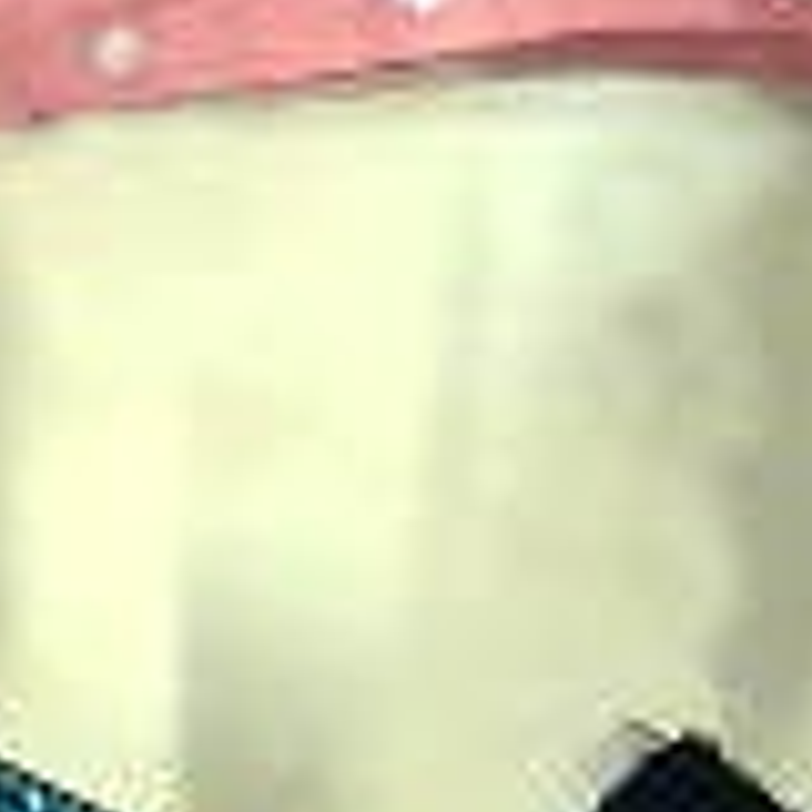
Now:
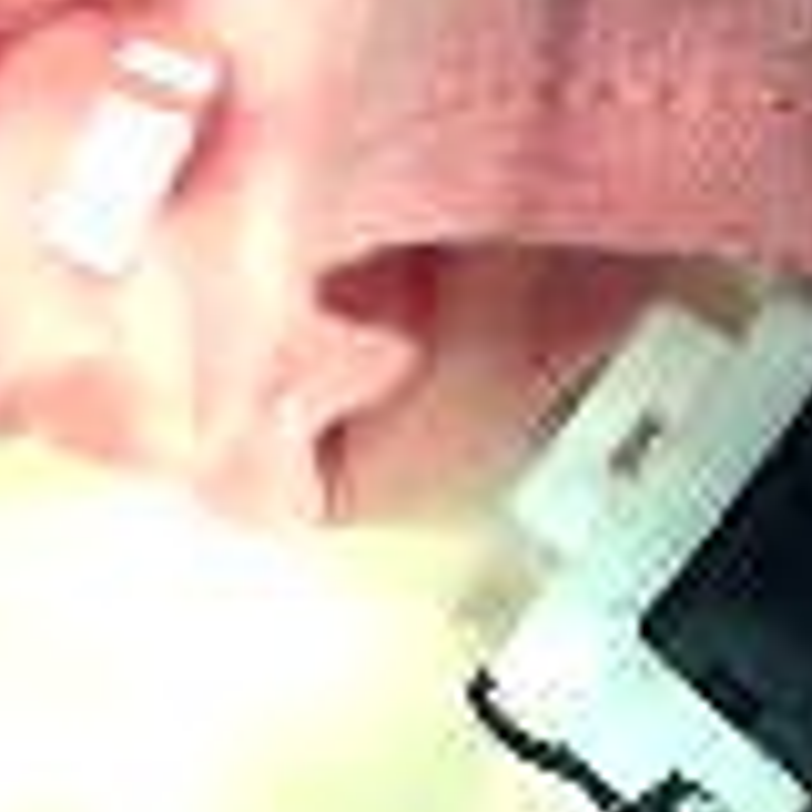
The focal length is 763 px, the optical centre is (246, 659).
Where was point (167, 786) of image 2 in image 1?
[378, 598]
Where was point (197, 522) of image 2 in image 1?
[372, 176]
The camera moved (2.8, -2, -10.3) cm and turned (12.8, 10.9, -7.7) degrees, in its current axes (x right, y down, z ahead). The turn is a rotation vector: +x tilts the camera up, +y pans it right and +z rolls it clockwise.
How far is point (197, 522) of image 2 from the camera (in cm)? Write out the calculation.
In image 1: (372, 176)
Lens distortion: too large to triangulate
Depth ≈ 28.8 cm
